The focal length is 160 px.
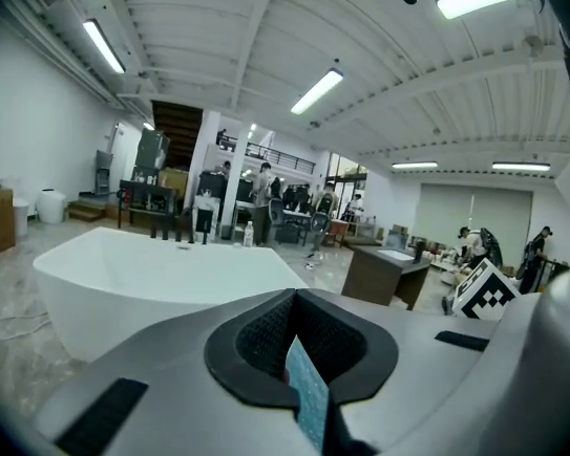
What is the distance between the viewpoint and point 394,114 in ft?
6.357

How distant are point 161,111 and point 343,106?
4.001 meters

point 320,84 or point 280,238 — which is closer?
point 320,84

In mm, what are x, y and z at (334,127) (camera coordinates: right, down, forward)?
(964, -1966, 2655)

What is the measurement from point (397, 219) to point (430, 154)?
2.380 m

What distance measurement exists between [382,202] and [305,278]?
4.106m

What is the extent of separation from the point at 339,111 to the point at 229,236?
329.7cm

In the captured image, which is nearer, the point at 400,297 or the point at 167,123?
the point at 400,297

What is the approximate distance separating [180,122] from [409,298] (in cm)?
538.8

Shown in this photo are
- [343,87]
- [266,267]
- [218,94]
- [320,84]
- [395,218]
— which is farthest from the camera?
[395,218]

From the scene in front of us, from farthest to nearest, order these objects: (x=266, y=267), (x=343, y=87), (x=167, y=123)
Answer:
(x=167, y=123), (x=343, y=87), (x=266, y=267)

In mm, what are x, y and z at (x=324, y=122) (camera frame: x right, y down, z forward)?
(813, -2167, 2769)

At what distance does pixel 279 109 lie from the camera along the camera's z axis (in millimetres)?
2716

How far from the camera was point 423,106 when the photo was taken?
4.787 feet

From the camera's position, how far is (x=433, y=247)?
3.704 meters

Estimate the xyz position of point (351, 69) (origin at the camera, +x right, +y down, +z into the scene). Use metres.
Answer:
(0.830, -1.989, 1.337)

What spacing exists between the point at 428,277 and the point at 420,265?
2895 mm

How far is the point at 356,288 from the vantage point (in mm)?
1281

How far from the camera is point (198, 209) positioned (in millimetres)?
2596

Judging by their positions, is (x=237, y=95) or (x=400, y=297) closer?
(x=400, y=297)

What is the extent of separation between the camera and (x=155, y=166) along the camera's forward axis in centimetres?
262.4

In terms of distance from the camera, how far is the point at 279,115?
2.986m

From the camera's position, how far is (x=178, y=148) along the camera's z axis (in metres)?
3.645
